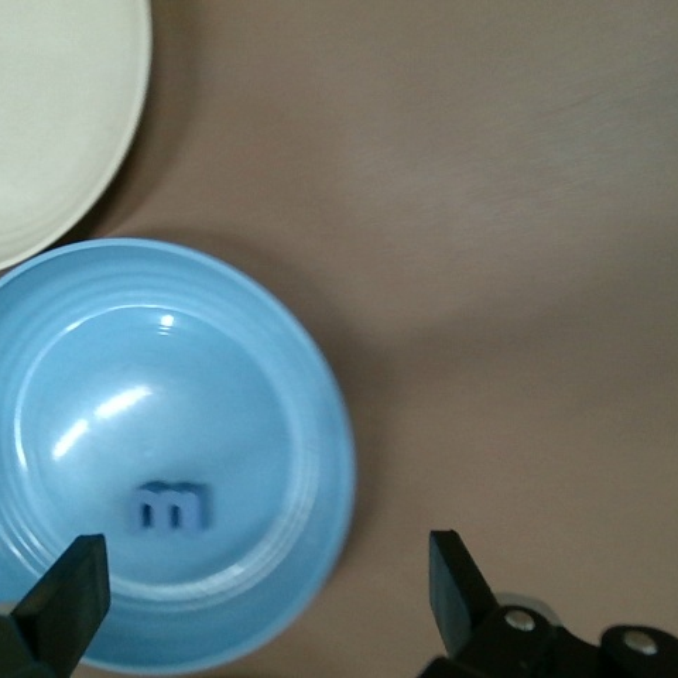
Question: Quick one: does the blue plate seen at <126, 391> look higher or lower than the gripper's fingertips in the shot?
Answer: Higher.

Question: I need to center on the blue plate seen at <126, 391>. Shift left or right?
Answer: Left.

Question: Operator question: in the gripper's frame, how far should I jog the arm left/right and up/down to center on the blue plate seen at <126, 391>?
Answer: 2.9 in left; 1.0 in up.

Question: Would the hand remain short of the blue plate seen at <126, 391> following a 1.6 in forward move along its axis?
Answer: Yes.

